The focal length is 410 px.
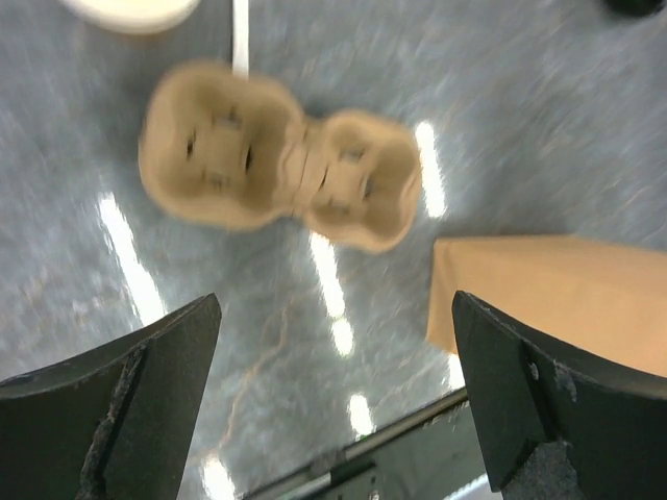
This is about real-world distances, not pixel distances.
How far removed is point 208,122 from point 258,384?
23.1cm

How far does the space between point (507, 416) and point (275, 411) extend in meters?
0.322

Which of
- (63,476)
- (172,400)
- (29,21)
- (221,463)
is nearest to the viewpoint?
(63,476)

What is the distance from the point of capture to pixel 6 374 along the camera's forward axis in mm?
292

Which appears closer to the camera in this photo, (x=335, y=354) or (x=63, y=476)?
(x=63, y=476)

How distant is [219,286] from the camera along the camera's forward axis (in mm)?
342

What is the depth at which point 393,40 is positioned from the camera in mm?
363

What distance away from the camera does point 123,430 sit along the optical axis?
0.082 metres

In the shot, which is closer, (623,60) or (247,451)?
(247,451)

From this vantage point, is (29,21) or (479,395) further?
(29,21)

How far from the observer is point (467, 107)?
0.408 m

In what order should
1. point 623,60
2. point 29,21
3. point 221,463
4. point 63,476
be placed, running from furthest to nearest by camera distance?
point 623,60 → point 221,463 → point 29,21 → point 63,476

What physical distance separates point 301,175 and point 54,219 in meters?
0.177

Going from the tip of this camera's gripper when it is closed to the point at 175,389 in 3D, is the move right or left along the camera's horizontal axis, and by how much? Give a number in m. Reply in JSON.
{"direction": "left", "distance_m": 0.042}

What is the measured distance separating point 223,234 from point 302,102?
5.05 inches

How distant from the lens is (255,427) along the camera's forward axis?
381mm

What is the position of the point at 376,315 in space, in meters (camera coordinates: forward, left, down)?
(0.412, -0.037, 0.064)

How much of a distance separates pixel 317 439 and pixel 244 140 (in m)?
0.296

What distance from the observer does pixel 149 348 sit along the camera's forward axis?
0.307 ft

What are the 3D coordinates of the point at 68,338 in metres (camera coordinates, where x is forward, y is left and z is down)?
(0.304, 0.204, 0.065)

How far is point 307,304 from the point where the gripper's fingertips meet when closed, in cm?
23.3

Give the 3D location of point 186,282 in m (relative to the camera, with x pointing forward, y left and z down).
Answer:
(0.331, 0.124, 0.025)

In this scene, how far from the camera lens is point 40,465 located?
0.061m

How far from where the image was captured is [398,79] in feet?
1.221

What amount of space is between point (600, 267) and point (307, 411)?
288mm

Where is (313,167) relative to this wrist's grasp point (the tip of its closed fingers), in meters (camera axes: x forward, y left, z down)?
(0.154, 0.018, -0.081)

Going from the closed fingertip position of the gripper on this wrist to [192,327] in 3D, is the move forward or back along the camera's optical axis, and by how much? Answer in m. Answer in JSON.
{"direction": "back", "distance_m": 0.029}
